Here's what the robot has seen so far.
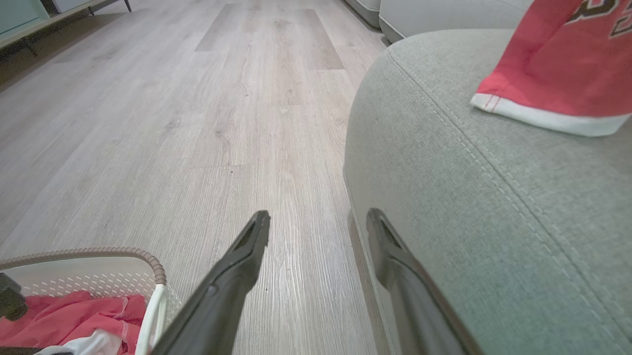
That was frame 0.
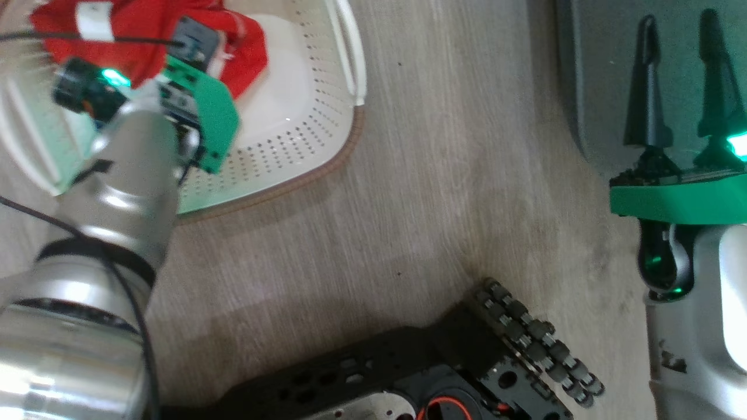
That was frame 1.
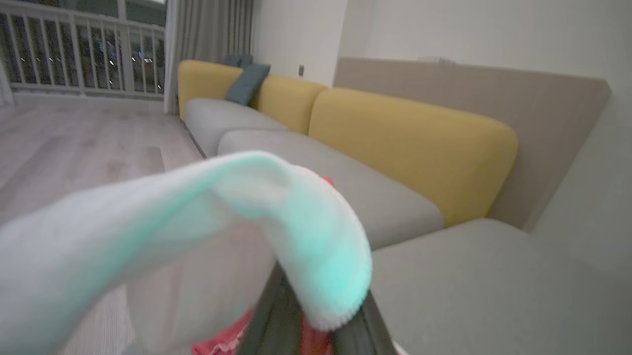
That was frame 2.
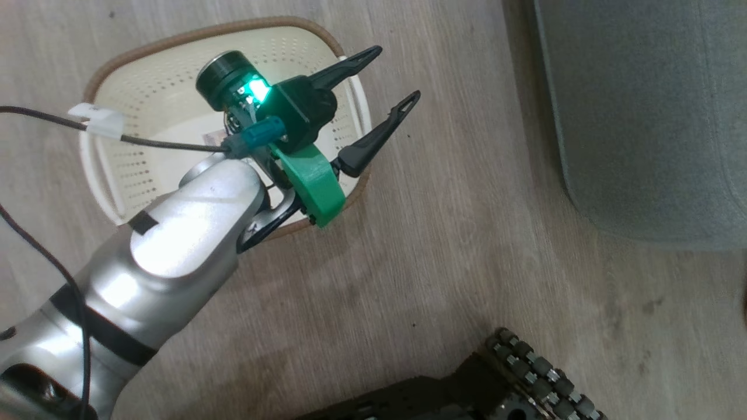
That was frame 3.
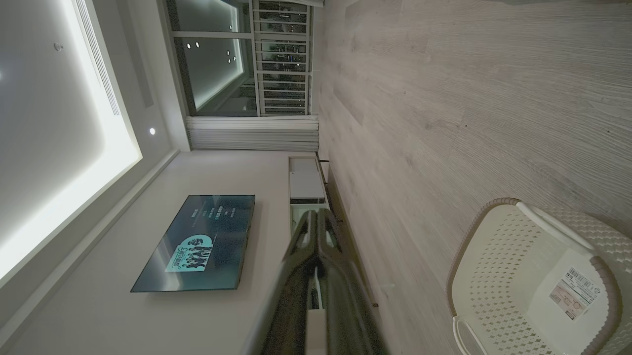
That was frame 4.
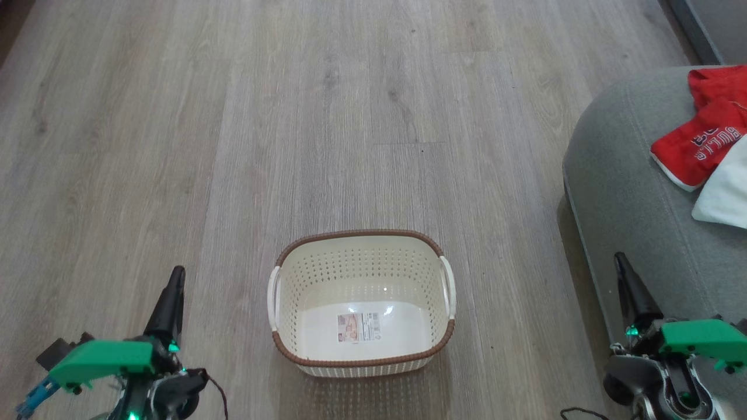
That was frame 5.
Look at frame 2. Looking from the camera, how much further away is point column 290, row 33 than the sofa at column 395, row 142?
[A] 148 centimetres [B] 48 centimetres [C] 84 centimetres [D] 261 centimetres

[A]

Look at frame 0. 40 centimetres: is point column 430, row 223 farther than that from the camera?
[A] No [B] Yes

[A]

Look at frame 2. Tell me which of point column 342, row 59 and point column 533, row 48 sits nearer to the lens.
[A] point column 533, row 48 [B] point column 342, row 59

[A]

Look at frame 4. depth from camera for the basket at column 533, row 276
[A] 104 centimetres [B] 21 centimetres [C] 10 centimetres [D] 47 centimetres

[D]

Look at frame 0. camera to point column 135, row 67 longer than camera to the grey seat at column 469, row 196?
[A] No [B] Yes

[B]

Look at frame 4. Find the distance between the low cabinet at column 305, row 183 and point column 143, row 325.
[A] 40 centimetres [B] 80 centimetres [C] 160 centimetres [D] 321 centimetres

[C]

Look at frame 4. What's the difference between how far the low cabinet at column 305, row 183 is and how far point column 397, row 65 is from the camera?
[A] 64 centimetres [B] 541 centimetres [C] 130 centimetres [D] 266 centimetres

[C]

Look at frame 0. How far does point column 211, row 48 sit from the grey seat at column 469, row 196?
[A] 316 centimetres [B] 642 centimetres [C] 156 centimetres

[C]

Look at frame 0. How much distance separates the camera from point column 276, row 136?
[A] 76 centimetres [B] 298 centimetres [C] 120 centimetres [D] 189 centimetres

[A]

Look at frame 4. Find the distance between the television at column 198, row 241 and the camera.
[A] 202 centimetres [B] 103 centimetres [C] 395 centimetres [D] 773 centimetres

[A]

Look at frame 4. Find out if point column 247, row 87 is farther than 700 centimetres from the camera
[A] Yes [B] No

[B]

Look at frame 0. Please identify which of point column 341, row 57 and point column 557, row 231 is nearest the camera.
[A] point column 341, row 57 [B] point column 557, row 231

[B]

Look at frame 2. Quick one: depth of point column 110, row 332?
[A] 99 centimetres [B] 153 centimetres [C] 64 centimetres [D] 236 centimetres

[C]

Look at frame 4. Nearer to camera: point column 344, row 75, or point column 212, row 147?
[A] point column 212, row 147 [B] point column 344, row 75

[B]

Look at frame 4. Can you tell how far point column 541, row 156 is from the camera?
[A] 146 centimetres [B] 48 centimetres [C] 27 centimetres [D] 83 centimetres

[B]

